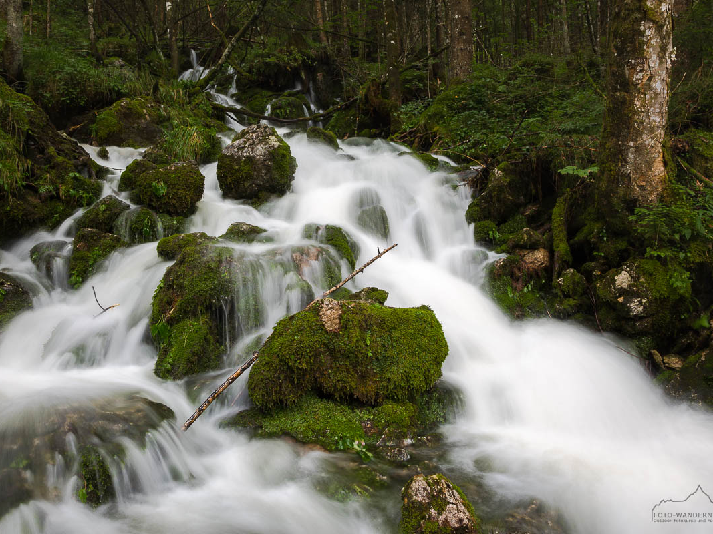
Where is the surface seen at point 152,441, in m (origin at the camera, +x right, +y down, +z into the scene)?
(-1.65, 1.42, 3.62)

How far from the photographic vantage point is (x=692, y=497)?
311 centimetres

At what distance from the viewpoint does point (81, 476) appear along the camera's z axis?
3104mm

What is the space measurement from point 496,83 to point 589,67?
4.36 meters

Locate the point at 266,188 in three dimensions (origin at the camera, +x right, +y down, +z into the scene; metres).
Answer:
(-1.74, -1.53, 8.63)

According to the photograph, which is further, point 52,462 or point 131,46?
point 131,46

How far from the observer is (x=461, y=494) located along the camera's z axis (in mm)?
2890

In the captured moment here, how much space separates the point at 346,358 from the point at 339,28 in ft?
64.5

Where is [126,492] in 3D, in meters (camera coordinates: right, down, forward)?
(-1.66, 1.63, 3.23)

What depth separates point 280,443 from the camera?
3.84 metres

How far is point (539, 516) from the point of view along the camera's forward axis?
3.04 meters

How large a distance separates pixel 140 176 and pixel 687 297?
816cm

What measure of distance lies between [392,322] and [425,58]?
42.8 feet

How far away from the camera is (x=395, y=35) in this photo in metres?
12.4

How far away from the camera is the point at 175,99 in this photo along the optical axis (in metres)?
11.6

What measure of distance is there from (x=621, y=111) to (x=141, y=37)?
45.4 feet

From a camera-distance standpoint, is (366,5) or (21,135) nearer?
(21,135)

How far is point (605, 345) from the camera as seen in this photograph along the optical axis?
5134mm

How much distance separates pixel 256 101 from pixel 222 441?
1339 centimetres

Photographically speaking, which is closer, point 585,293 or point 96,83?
point 585,293

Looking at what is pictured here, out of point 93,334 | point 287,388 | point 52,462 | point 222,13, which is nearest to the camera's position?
point 52,462

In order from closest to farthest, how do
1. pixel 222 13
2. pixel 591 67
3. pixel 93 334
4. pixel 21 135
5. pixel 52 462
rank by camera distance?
pixel 52 462 → pixel 93 334 → pixel 21 135 → pixel 591 67 → pixel 222 13

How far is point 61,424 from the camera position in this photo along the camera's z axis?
347 centimetres
